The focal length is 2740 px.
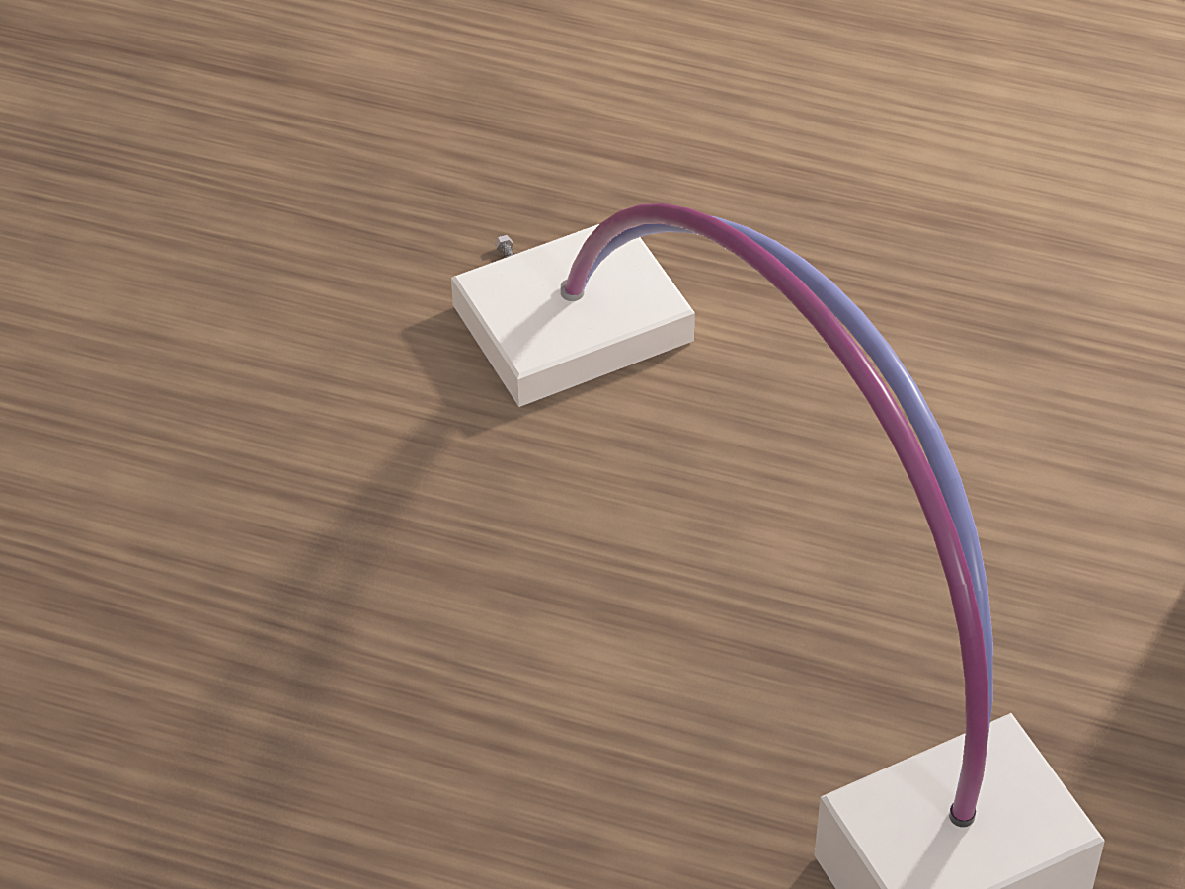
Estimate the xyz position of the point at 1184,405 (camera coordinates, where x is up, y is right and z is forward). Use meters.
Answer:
(0.022, 0.332, 1.538)

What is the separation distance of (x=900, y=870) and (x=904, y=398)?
225mm

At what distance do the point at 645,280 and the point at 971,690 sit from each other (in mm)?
425

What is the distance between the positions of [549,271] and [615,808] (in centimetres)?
34.9

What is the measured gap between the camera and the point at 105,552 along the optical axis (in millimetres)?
1475

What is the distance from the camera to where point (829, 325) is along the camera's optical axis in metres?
1.24

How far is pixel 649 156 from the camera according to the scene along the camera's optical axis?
1.67 metres

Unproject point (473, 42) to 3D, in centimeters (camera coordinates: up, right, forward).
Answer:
(25.5, -7.5, 174.1)

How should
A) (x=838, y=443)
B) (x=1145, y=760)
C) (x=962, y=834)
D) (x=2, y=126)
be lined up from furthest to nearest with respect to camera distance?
(x=2, y=126) → (x=838, y=443) → (x=1145, y=760) → (x=962, y=834)

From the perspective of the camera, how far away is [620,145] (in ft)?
5.51

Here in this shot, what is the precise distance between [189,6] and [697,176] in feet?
1.18

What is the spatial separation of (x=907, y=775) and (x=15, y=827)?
0.44 metres

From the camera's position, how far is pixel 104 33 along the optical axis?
1749 mm

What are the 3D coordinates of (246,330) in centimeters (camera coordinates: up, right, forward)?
(6.6, -19.9, 158.0)

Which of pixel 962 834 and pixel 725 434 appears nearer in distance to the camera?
pixel 962 834

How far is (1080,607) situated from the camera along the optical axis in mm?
1447

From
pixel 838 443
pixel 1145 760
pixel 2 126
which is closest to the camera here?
pixel 1145 760

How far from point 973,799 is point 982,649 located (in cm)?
9.9

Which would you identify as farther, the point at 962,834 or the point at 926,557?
the point at 926,557

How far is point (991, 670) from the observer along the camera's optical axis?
4.039 ft

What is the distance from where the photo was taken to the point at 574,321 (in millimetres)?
1546

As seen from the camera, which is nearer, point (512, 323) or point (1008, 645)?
point (1008, 645)

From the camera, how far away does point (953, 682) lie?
4.646 feet
